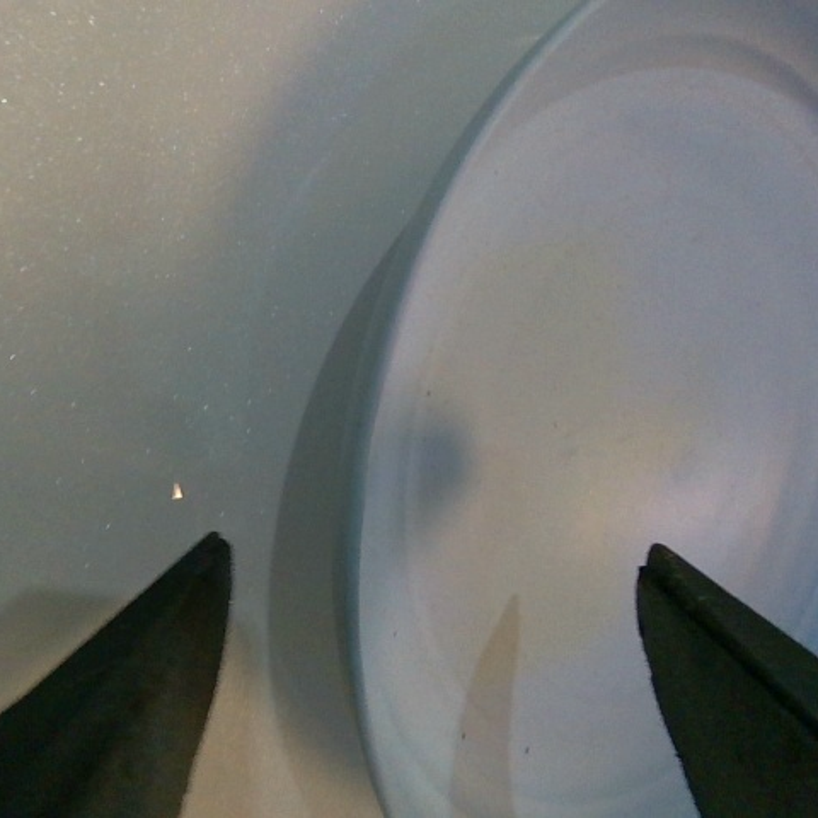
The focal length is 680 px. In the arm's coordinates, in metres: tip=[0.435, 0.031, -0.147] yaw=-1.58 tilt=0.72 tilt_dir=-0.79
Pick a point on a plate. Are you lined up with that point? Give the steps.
Plate: at (662, 377)
Spot straight below the gripper: (376, 542)
Offset right in the picture ≈ 0.070 m
Offset up in the picture ≈ 0.030 m
Picture right, in the arm's axes = (cos(yaw), sin(yaw)) = (cos(-1.58), sin(-1.58)) = (-0.009, -1.000)
Picture up, in the arm's axes = (-sin(yaw), cos(yaw)) = (1.000, -0.009)
Move = offset right × picture right + offset up × picture up = 0.070 × (-0.009, -1.000) + 0.030 × (1.000, -0.009) = (0.029, -0.070) m
Goal = tip + move = (0.435, 0.031) + (0.029, -0.070) = (0.464, -0.039) m
Distance to move = √(0.029² + (-0.070)²) = 0.076 m
Lined up (within 0.02 m)? 0.076 ≥ 0.02, so no
